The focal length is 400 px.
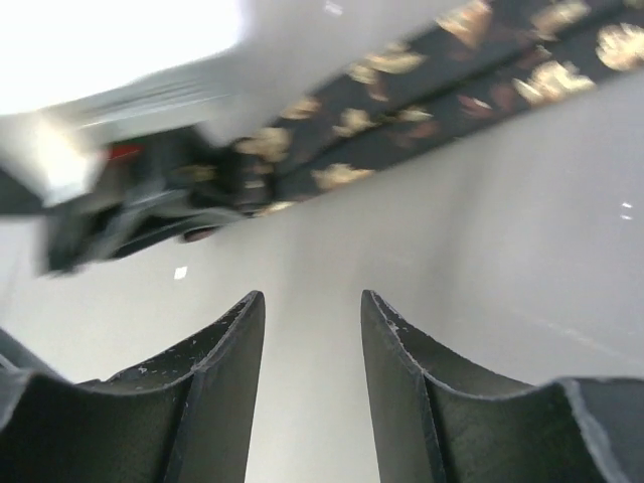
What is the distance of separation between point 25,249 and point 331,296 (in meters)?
0.27

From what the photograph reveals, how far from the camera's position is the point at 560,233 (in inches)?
6.84

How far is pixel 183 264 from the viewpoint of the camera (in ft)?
0.84

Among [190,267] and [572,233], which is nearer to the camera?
[572,233]

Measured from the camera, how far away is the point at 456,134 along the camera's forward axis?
189 millimetres

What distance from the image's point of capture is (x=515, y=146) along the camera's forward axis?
18.2 cm

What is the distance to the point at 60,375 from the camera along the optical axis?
0.983 ft

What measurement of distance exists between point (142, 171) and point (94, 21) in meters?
0.07

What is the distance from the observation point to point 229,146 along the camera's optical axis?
0.22m

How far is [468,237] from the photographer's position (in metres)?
0.19

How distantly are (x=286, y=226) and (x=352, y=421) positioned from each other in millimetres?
112

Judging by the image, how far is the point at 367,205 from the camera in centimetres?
20.9

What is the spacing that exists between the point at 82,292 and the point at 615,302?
331mm

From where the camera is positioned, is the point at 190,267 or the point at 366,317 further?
the point at 190,267

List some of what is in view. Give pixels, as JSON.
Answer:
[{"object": "tie", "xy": [443, 101]}]

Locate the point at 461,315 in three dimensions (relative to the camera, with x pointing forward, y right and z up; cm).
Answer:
(18.9, 6.7, -3.4)

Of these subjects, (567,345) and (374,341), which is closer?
(374,341)

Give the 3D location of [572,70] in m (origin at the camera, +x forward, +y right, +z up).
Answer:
(0.171, 0.110, 0.077)
